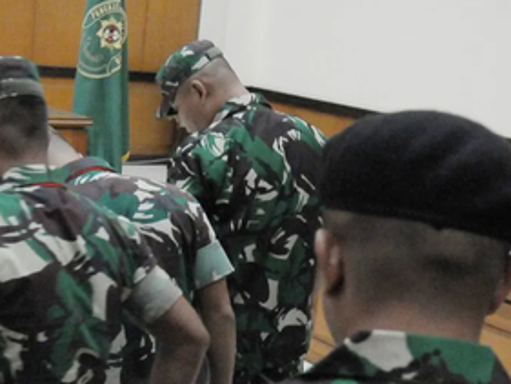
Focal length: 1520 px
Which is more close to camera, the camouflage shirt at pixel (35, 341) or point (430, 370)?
Point (430, 370)

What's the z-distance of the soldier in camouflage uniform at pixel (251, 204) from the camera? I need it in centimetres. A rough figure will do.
About 346 centimetres

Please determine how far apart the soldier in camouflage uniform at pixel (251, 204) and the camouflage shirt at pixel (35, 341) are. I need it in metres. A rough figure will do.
About 1.05 metres

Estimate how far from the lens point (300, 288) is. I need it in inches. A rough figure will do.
About 140 inches

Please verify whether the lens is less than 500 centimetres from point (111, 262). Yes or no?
Yes

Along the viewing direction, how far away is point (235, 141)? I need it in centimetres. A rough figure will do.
About 347 centimetres

